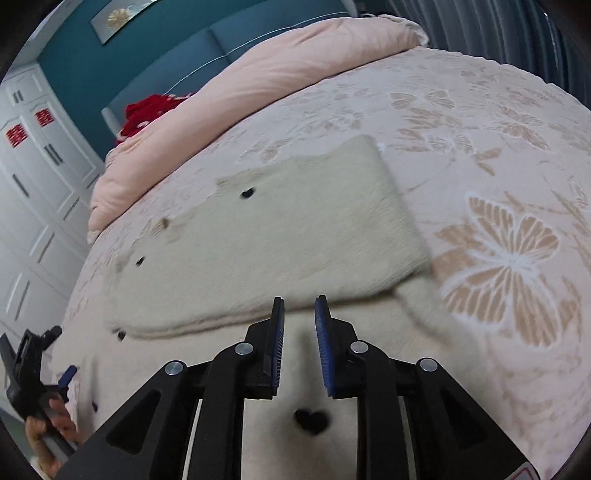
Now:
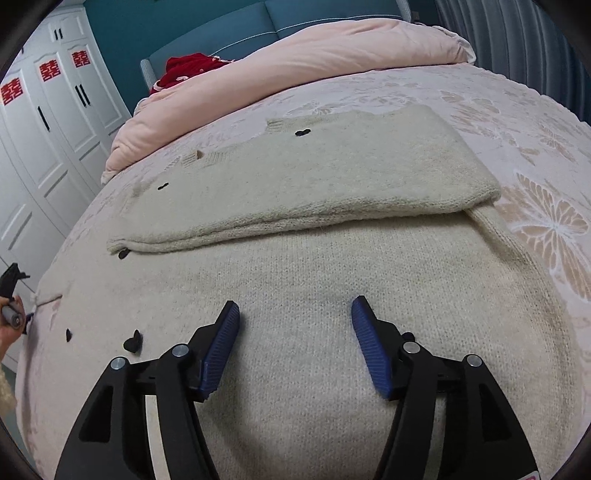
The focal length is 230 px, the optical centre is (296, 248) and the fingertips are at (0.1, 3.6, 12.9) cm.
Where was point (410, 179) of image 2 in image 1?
[334, 257]
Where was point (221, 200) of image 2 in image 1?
[185, 287]
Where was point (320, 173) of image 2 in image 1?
[256, 258]
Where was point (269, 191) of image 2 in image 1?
[219, 279]
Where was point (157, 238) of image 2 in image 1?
[143, 327]
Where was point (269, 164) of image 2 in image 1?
[218, 242]
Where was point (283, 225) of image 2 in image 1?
[228, 321]
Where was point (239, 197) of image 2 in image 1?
[198, 286]
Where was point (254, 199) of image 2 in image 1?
[208, 290]
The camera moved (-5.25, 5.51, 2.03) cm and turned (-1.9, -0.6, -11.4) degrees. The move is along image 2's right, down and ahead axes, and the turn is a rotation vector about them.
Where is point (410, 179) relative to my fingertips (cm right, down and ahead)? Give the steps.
In image 1: (334, 257)
Lens distortion: too large to triangulate
Depth ≈ 13.6 cm
Right of the camera ≈ 7.7 cm
Down from the camera ≈ -4.6 cm
Offset = (right, down, depth) − fingertips = (7.7, -4.6, 13.6) − (0.1, 3.6, 12.9) = (7.6, -8.2, 0.7) cm
Between the fingers? no
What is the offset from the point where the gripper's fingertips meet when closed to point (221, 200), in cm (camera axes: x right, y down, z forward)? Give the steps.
In image 1: (185, 287)
Lens distortion: too large to triangulate
Depth ≈ 19.6 cm
Right of the camera ≈ -6.7 cm
Down from the camera ≈ -4.3 cm
Offset = (right, down, depth) − fingertips = (-6.7, -4.3, 19.6) − (0.1, 3.6, 12.9) = (-6.8, -7.9, 6.7) cm
Between the fingers? no
